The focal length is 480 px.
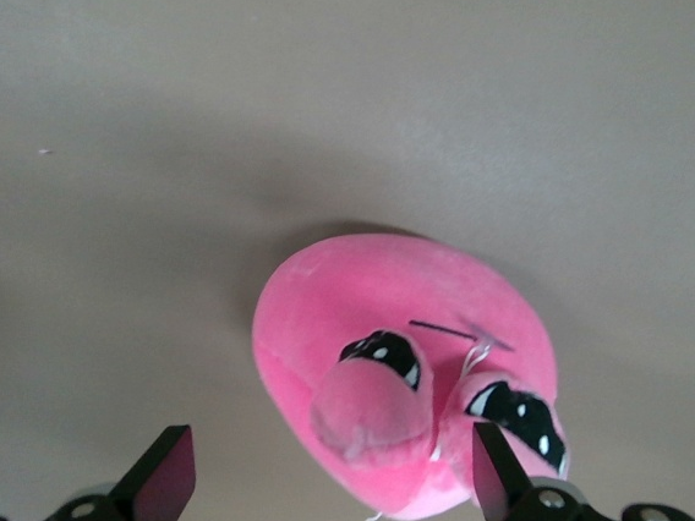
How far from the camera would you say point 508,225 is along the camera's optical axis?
33.0cm

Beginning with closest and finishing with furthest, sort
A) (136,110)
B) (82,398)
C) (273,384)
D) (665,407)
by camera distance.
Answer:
(273,384)
(136,110)
(665,407)
(82,398)

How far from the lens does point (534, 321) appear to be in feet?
0.93

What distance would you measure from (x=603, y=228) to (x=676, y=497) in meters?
0.23

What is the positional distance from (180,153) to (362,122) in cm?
12.9

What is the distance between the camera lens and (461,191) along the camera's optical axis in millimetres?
327

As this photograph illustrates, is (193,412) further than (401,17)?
Yes

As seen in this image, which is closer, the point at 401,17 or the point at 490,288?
the point at 490,288

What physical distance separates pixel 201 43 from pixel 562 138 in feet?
0.82

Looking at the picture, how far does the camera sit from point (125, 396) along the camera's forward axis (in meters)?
0.38

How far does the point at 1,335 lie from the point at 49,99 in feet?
0.60

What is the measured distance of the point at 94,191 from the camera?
1.127 ft

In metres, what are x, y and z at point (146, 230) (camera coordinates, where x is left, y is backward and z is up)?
(0.146, -0.347, 0.022)

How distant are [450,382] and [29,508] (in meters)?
0.40

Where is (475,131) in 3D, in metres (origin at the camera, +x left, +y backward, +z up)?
(-0.087, -0.318, 0.088)

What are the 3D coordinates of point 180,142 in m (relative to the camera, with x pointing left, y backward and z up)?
(0.116, -0.332, 0.082)

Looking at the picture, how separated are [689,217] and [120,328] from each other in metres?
0.42

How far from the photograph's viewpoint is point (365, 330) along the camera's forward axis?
0.713ft

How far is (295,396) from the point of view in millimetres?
243

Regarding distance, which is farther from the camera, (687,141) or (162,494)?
(687,141)

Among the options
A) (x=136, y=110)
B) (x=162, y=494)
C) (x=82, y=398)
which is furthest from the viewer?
(x=82, y=398)

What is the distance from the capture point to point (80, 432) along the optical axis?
1.265 feet

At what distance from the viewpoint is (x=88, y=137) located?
0.34 m
